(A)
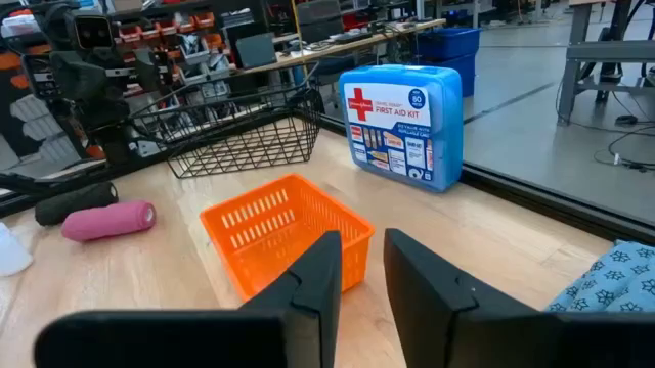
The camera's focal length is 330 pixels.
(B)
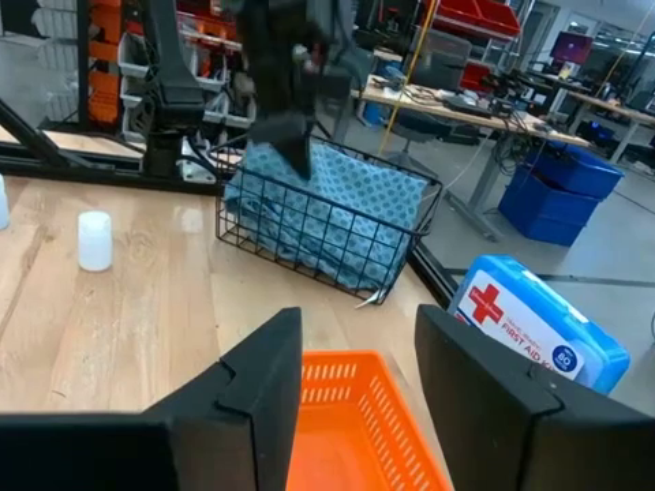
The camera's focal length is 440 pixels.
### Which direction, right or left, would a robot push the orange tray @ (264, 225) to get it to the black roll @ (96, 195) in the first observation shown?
left

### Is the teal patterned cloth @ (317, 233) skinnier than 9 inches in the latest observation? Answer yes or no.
yes

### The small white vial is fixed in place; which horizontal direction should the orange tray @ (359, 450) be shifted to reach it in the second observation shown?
left

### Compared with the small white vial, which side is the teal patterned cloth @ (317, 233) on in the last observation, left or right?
right

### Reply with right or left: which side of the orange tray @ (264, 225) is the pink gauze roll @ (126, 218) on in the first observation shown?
left

